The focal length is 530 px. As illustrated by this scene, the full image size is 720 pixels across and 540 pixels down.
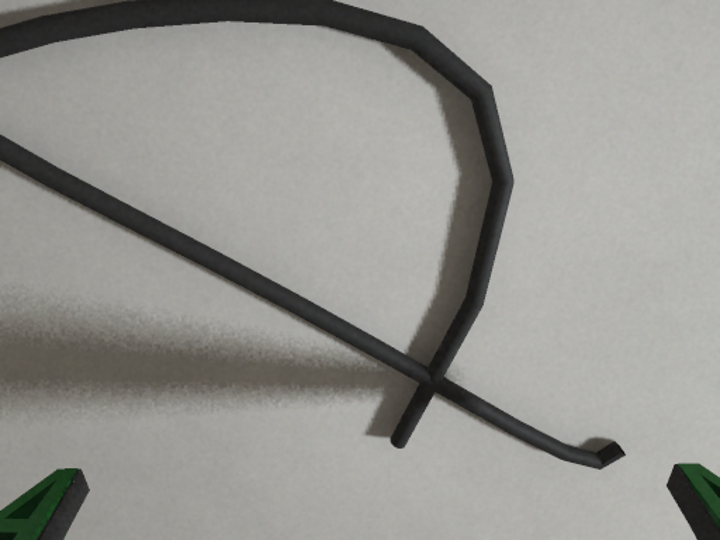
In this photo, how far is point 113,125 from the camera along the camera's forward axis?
8.5cm

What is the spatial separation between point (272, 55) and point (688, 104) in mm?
67

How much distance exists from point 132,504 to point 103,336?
0.159ft

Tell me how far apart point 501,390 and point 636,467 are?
42 millimetres

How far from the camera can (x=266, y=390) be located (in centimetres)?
11.0

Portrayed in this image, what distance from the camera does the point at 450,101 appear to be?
84 millimetres

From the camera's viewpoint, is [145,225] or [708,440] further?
[708,440]

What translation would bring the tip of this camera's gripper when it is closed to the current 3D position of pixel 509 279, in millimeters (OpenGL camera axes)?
(26, 35, -5)

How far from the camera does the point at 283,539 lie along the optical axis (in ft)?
0.436

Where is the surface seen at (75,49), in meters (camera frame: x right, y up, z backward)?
(-0.043, 0.033, -0.079)

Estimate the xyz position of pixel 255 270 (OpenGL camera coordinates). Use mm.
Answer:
(-19, 0, -97)

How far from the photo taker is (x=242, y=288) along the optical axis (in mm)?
99

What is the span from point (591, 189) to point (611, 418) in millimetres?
55

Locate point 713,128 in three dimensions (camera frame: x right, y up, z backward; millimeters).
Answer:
(58, 23, -87)

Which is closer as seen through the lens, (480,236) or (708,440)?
(480,236)

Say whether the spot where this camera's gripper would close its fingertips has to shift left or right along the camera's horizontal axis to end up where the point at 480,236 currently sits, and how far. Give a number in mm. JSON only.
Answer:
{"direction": "right", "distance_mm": 19}

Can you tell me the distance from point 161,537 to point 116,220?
0.287 feet

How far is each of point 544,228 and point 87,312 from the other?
87 millimetres

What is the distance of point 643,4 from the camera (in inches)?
3.07

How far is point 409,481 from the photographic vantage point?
12.4 centimetres

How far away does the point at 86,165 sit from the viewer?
0.088 meters

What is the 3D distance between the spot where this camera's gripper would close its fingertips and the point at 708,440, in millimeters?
81

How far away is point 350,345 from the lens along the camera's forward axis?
0.106m

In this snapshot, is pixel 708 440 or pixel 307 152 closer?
pixel 307 152
